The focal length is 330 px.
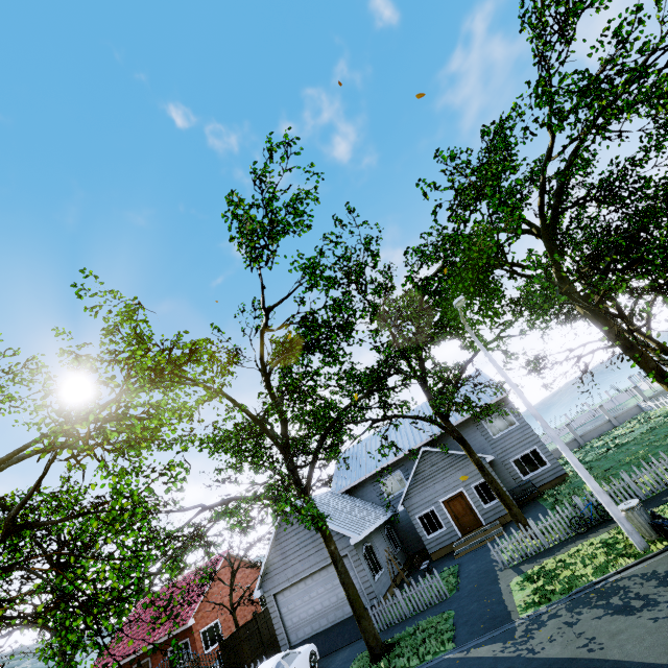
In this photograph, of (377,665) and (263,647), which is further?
(263,647)

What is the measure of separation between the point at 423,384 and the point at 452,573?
9.21 m

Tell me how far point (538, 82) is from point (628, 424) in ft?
103

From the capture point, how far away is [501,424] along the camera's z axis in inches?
936

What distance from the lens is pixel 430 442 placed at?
25.1m

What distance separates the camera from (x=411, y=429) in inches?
1086

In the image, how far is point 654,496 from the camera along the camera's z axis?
40.8ft

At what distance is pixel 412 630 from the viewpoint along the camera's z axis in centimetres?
1270

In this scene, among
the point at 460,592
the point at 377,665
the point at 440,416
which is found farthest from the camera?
the point at 440,416

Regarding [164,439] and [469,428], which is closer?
[164,439]

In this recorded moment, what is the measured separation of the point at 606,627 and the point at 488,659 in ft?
10.2

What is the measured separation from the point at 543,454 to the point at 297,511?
61.2 ft

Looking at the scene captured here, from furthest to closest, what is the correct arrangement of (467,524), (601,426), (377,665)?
(601,426), (467,524), (377,665)

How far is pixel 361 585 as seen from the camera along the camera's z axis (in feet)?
55.5

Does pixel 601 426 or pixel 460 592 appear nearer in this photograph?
pixel 460 592

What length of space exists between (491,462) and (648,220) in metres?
17.0

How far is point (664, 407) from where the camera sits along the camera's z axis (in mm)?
26438

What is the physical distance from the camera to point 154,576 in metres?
41.5

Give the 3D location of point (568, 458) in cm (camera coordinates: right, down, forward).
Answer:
(759, 404, 1082)

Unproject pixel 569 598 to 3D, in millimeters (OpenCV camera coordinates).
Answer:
(6689, 7520, 9492)

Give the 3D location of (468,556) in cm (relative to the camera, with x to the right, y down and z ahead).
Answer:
(699, 1161, 1741)

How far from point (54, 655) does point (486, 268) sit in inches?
734

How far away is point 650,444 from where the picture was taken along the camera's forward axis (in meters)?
19.0
